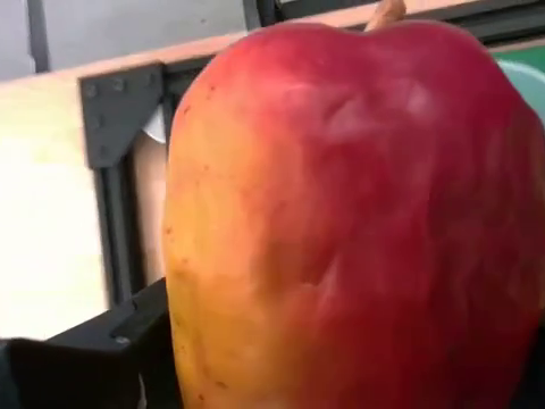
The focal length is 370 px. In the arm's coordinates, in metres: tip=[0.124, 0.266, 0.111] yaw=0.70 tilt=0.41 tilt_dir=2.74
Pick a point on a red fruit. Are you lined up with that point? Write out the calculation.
Red fruit: at (358, 216)
Going straight down, the gripper lands at: (320, 271)
Error right in the image ≈ 0.012 m
Error up in the image ≈ 0.017 m
Image right, in the arm's axes = (cos(yaw), sin(yaw)) = (cos(0.70), sin(0.70)) = (0.765, 0.644)
Image up, in the arm's axes = (-sin(yaw), cos(yaw)) = (-0.644, 0.765)
Move = error right · image right + error up · image up = 0.012 · (0.765, 0.644) + 0.017 · (-0.644, 0.765) = (-0.002, 0.021) m
Goal = tip + move = (0.124, 0.266) + (-0.002, 0.021) = (0.122, 0.287) m
Distance to move = √((-0.002)² + 0.021²) = 0.021 m
Lined up (within 0.02 m)? 0.021 ≥ 0.02, so no
